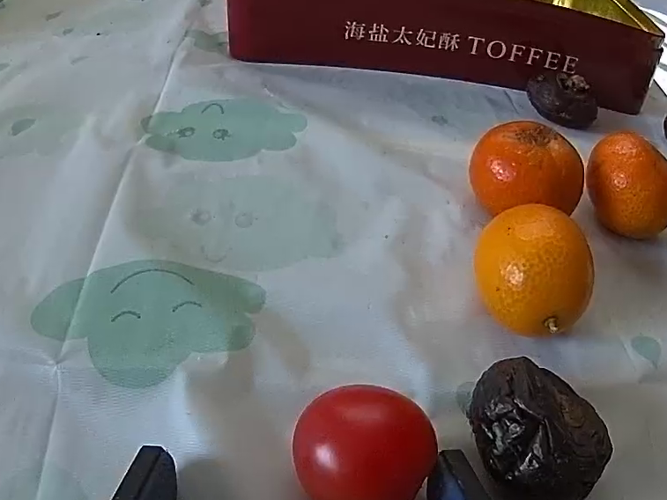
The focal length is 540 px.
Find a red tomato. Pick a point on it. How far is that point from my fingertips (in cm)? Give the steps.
Where the fingertips would meet: pixel (298, 456), depth ≈ 13.1 cm
Red tomato: pixel (363, 442), depth ≈ 10.5 cm
Ahead = object depth - fingertip depth = 10.5 - 13.1 = -2.6 cm
Right of the fingertips ≈ 1.3 cm
Down from the fingertips ≈ -1.0 cm
Distance = √(ahead² + right² + down²) = √((-2.6)² + 1.3² + (-1.0)²) = 3.1 cm
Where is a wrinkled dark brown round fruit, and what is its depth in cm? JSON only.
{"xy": [544, 442], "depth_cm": 10.2}
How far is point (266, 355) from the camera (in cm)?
14.4
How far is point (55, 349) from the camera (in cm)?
14.3
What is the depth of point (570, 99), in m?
0.215
